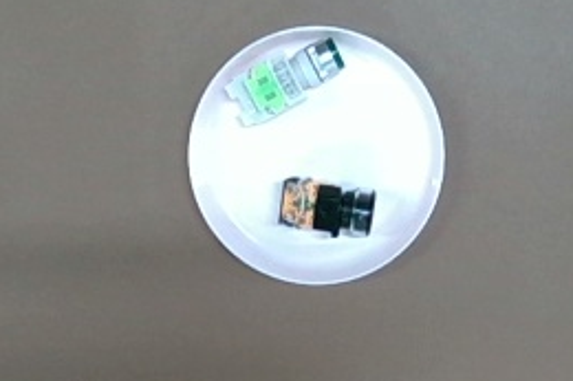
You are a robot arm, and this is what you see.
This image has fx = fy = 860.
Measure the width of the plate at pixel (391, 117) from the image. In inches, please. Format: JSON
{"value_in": 7.3}

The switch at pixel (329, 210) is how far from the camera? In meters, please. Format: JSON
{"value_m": 0.615}

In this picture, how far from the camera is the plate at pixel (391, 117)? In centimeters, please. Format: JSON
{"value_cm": 62.2}

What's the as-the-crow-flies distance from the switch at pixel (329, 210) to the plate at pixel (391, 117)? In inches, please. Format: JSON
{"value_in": 3.2}

